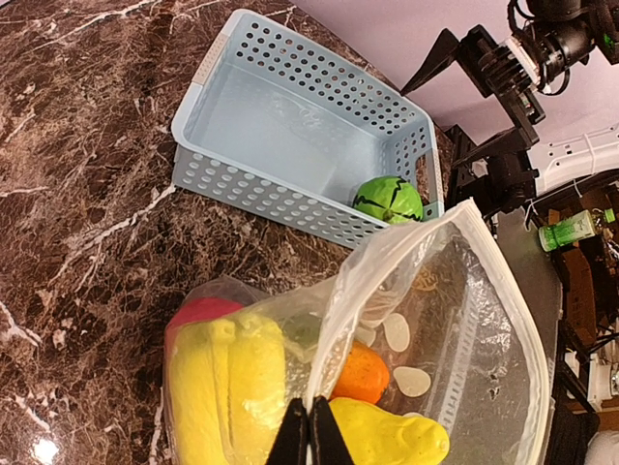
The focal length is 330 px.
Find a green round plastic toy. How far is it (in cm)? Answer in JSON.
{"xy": [390, 199], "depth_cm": 32.9}
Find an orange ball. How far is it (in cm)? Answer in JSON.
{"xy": [364, 378], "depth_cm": 20.0}
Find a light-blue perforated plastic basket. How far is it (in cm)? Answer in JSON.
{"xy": [282, 126], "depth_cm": 38.7}
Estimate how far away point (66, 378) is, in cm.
20.1
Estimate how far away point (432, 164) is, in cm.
38.5
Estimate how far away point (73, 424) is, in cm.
19.0
